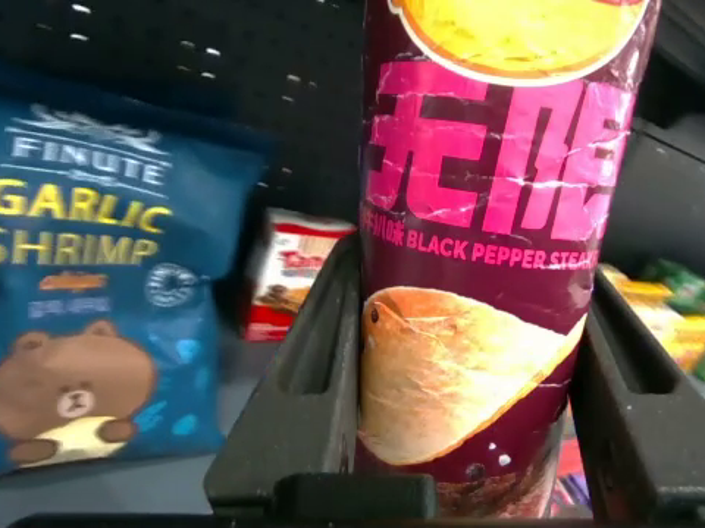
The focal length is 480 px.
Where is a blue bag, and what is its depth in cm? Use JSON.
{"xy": [106, 181], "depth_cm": 26.9}
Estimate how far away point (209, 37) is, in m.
0.39
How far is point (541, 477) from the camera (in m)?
0.10
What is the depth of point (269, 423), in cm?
7.6
